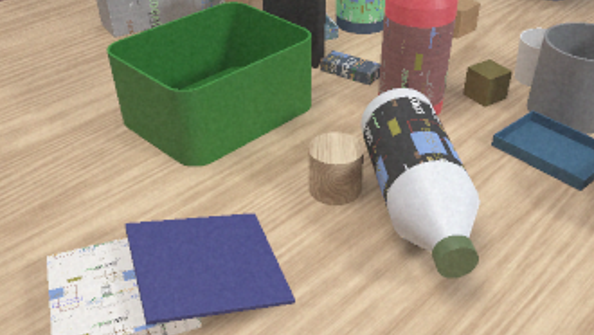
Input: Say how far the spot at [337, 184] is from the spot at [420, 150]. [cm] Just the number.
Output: 7.8
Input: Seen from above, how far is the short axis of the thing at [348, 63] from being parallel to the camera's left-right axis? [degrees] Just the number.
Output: 56
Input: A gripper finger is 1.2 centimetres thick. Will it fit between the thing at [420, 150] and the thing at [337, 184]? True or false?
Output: false
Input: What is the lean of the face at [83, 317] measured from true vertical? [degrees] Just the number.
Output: 90
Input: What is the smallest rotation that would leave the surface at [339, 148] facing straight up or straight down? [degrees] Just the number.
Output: 0
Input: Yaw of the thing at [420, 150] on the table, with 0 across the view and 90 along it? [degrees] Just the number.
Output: 84
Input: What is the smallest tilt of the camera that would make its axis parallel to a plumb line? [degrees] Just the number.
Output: 53
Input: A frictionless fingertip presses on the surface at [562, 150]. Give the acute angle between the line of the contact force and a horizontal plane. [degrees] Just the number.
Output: 90
